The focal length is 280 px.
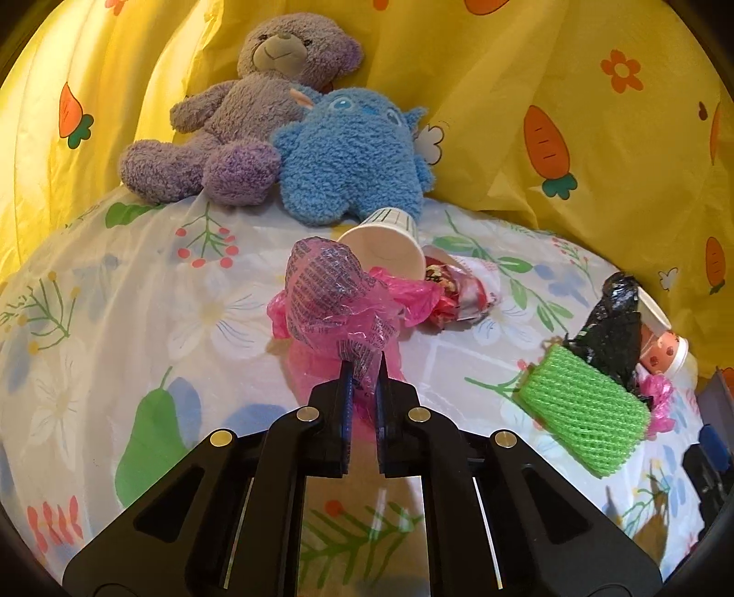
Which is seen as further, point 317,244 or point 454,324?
point 454,324

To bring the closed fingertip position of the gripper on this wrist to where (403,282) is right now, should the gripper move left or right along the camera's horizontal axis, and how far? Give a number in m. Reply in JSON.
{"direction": "right", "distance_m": 0.025}

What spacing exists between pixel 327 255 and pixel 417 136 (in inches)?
12.47

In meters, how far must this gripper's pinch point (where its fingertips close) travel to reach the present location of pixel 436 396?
0.066

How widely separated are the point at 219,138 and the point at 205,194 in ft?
0.409

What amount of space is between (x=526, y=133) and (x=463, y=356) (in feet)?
1.168

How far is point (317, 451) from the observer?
0.222 feet

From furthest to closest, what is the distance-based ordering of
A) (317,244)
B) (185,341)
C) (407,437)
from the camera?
(185,341), (317,244), (407,437)

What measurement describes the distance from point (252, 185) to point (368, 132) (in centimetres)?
13.3

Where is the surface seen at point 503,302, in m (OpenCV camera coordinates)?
(0.138, 0.010, 0.252)

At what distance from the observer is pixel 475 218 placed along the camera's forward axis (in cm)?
36.2

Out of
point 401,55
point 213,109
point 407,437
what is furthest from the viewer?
point 213,109

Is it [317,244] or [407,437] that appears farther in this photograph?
[317,244]

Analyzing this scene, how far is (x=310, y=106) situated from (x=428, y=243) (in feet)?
0.733

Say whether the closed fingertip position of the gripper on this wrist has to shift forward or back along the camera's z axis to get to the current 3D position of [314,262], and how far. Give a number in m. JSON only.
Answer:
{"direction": "back", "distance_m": 0.020}

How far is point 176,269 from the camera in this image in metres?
0.190

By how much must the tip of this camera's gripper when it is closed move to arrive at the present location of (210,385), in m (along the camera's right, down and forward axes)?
(-0.089, 0.020, 0.008)

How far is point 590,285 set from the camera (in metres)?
0.314

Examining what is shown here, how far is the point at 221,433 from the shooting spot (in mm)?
66

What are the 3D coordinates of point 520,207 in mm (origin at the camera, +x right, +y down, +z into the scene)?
(250, -134, 379)

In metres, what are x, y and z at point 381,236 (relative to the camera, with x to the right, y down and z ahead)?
(0.012, -0.037, 0.181)

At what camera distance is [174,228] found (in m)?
0.222

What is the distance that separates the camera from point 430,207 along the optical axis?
1.176 ft

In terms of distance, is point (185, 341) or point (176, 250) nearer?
point (185, 341)

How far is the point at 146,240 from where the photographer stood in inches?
7.86

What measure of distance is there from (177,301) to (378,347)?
0.513ft

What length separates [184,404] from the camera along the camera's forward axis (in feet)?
0.412
